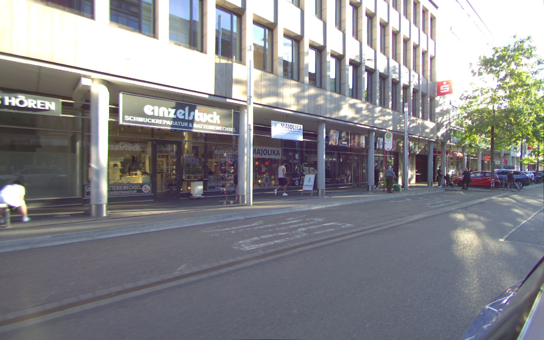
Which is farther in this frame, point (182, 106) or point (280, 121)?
point (280, 121)

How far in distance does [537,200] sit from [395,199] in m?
7.12

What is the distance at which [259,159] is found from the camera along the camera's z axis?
60.5ft

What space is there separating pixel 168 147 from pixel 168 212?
10858 mm

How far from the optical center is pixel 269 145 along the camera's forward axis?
54.1ft

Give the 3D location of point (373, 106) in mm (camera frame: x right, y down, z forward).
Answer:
(6467, -3556, 17360)

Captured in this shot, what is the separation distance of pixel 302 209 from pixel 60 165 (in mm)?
8848

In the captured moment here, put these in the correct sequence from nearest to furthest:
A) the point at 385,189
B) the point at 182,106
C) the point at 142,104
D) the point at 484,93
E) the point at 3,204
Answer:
1. the point at 3,204
2. the point at 142,104
3. the point at 182,106
4. the point at 385,189
5. the point at 484,93

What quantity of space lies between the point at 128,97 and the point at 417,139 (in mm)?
24398

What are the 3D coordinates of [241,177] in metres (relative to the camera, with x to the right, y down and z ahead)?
(-1.09, 0.41, 11.34)

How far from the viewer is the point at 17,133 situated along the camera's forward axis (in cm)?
1390

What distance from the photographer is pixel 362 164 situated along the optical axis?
908 inches

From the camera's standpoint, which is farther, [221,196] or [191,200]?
[221,196]

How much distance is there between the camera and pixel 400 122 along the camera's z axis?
19827 millimetres

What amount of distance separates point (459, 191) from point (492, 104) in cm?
986

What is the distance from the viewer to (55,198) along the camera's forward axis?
9.96m

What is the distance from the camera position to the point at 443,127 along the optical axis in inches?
1002

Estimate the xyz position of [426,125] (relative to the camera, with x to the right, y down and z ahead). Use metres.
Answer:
(12.86, -3.22, 22.84)

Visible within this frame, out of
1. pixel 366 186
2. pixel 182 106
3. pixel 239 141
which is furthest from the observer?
pixel 366 186

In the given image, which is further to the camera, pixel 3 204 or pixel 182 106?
pixel 182 106

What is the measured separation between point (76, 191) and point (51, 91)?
344cm

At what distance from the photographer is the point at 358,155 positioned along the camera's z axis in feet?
80.8

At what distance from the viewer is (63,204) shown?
398 inches
